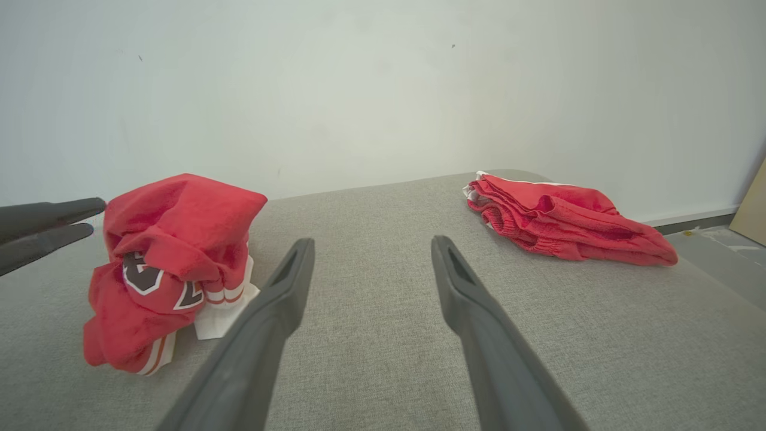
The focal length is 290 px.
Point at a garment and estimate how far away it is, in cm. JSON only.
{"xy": [173, 252], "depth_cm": 18.5}
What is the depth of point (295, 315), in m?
0.09
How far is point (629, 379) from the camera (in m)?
0.18
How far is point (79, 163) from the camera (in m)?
0.57
